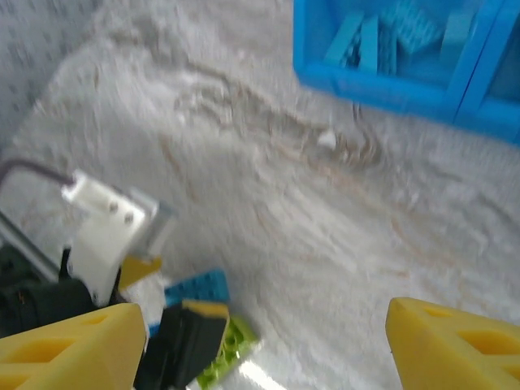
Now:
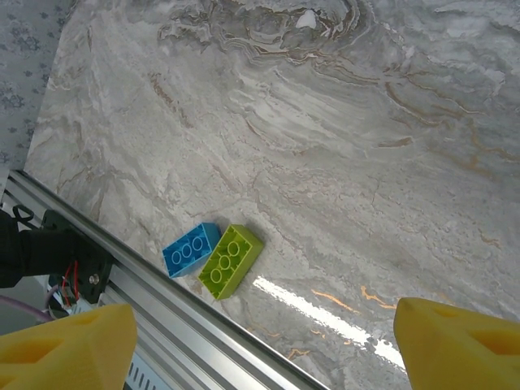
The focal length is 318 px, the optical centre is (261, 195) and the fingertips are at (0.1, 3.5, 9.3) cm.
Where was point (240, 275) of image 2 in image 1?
[231, 368]
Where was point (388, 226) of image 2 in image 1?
[381, 348]
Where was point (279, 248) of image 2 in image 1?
[273, 346]
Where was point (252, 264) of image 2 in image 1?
[244, 358]
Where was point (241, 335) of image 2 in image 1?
out of view
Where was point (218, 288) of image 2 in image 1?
[207, 379]
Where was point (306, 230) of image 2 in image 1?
[303, 334]
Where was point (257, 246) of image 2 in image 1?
[253, 341]
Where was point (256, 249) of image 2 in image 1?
[251, 343]
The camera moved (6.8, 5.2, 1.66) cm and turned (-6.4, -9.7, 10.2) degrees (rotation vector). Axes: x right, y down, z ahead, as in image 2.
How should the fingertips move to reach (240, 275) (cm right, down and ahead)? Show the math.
Same point in image 1: (231, 368)
Lens distortion: small
Corrected for the turn = (231, 368) rotated by (6.4, 9.7, -10.2) degrees = (312, 323)
Disparity in x = 312 − 240 = 72 px
Pixels from centre = 312 − 261 = 51 px
Depth = (focal length × move right − pixels from centre × move ahead) ÷ disparity = (318 × 6.8 − 51 × 1.66) ÷ 72 = (2162.4 − 84.66) ÷ 72 = 2077.74 ÷ 72 = 28.9 cm
Right of the camera = (x − centre x) × depth ÷ focal length = (240 − 261) × 28.9 ÷ 318 = -1.9 cm
Down from the camera = (y − centre y) × depth ÷ focal length = (275 − 195) × 28.9 ÷ 318 = 7.3 cm
Offset = (right, down, depth) − fingertips = (-1.9, 7.3, 28.9) − (0.1, 3.5, 9.3) = (-2.0, 3.8, 19.6) cm
Would closing now pinch that exact spot? no
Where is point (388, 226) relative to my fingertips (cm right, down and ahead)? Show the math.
Same point in image 1: (381, 348)
Lens distortion: small
Corrected for the turn = (381, 348) rotated by (6.4, 9.7, -10.2) degrees = (464, 289)
Disparity in x = 464 − 388 = 76 px
Pixels from centre = 464 − 261 = 203 px
Depth = (focal length × move right − pixels from centre × move ahead) ÷ disparity = (318 × 6.8 − 203 × 1.66) ÷ 76 = (2162.4 − 336.98) ÷ 76 = 1825.42 ÷ 76 = 24.0 cm
Right of the camera = (x − centre x) × depth ÷ focal length = (388 − 261) × 24.0 ÷ 318 = 9.6 cm
Down from the camera = (y − centre y) × depth ÷ focal length = (226 − 195) × 24.0 ÷ 318 = 2.3 cm
Offset = (right, down, depth) − fingertips = (9.6, 2.3, 24.0) − (0.1, 3.5, 9.3) = (9.5, -1.2, 14.7) cm
Would closing now pinch that exact spot? no
